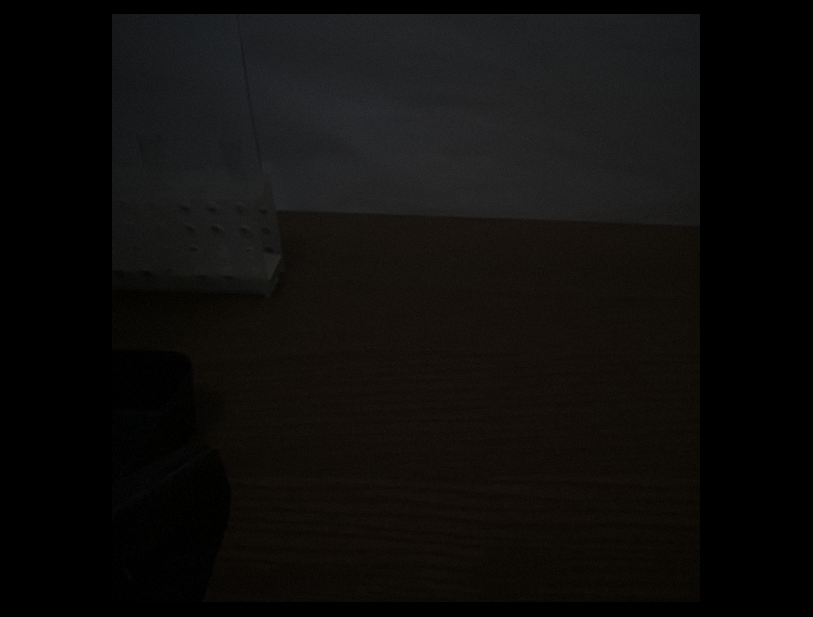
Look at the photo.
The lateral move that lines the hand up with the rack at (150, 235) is 27.4 cm left.
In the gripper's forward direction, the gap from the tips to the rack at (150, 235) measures 32.8 cm.
